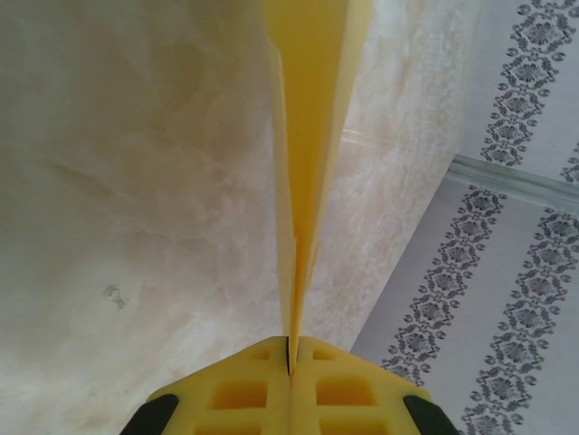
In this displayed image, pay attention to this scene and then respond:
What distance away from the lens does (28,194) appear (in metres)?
0.104

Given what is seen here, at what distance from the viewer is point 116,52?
0.360 feet

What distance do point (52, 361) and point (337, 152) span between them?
204 mm

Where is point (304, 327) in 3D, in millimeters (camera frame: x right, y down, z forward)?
(14, 99, 334)

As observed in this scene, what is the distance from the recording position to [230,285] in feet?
0.681

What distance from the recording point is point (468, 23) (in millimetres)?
413

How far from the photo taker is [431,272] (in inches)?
25.03

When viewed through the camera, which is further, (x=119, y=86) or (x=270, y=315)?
(x=270, y=315)

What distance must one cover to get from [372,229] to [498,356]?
0.339 metres

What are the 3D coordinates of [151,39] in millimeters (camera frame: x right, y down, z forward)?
(-46, -60, 117)

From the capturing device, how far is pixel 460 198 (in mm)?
697

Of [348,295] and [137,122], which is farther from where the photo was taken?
[348,295]

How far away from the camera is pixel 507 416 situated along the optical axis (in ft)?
1.647

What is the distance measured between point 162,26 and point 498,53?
550mm

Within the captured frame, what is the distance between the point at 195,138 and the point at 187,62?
30 millimetres

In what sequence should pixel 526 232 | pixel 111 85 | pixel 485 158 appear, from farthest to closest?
pixel 485 158
pixel 526 232
pixel 111 85

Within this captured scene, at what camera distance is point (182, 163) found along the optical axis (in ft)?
0.482
